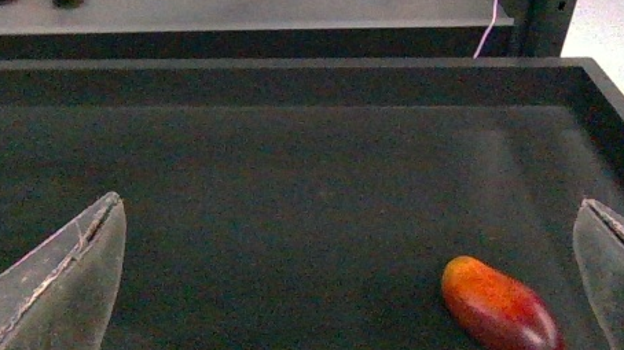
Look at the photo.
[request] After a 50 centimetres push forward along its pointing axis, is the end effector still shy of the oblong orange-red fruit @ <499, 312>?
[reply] no
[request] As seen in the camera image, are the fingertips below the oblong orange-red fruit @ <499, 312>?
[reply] no
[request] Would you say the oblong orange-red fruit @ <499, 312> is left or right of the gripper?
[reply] right
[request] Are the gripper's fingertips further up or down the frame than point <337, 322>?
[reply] up
